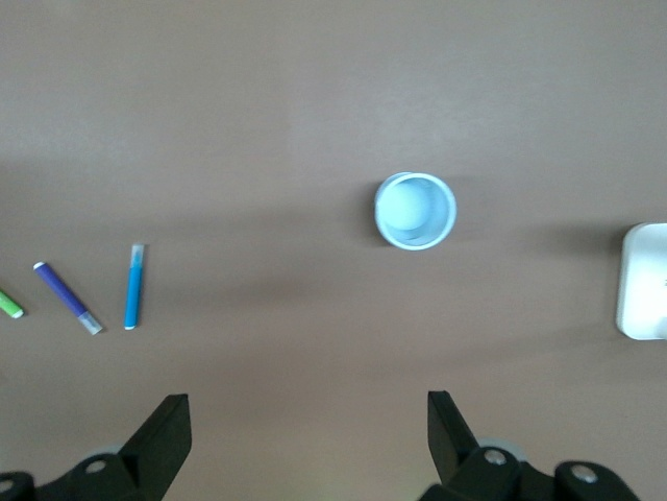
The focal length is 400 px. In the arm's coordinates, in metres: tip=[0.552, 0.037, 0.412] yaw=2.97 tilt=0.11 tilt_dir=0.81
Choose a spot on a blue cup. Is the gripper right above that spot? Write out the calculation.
Blue cup: at (415, 204)
Spot straight below the gripper: (342, 234)
Error right in the image ≈ 0.100 m
Error up in the image ≈ 0.042 m
Image right, in the arm's axes = (cos(yaw), sin(yaw)) = (cos(2.97), sin(2.97)) = (-0.985, 0.171)
Image up, in the arm's axes = (-sin(yaw), cos(yaw)) = (-0.171, -0.985)
Move = error right · image right + error up · image up = 0.100 · (-0.985, 0.171) + 0.042 · (-0.171, -0.985) = (-0.106, -0.024) m
Goal = tip + move = (0.552, 0.037) + (-0.106, -0.024) = (0.446, 0.013) m
Length of the move = √((-0.106)² + (-0.024)²) = 0.109 m
Lined up (within 0.02 m)? 0.109 ≥ 0.02, so no
